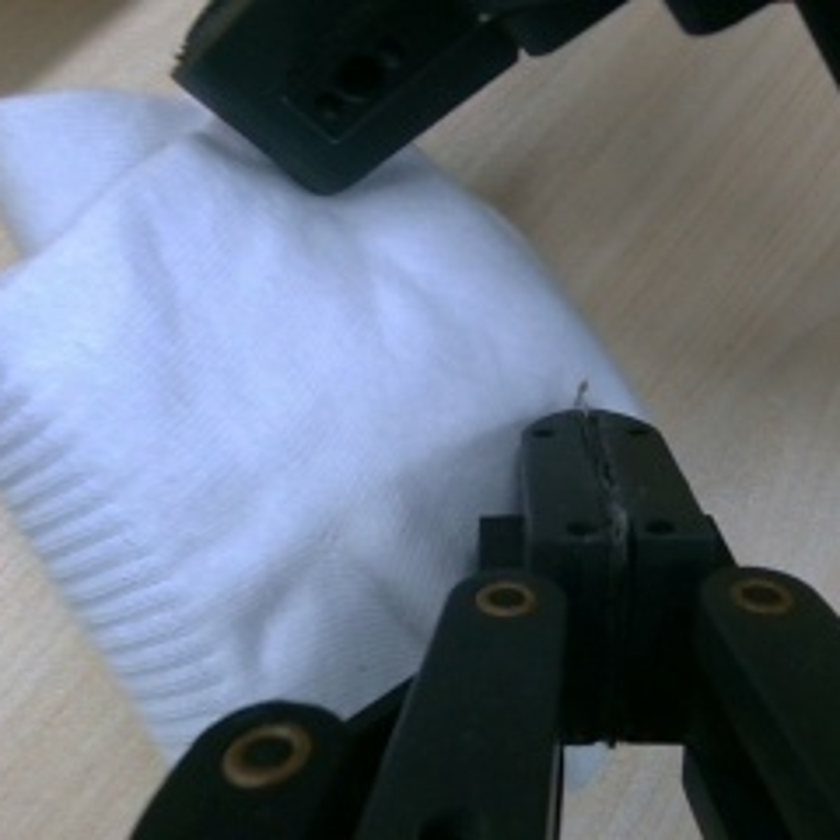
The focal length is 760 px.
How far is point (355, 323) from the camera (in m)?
0.11
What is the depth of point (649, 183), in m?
0.16
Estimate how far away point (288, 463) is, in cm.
9.9
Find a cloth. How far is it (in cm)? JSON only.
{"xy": [250, 376], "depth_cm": 9.9}
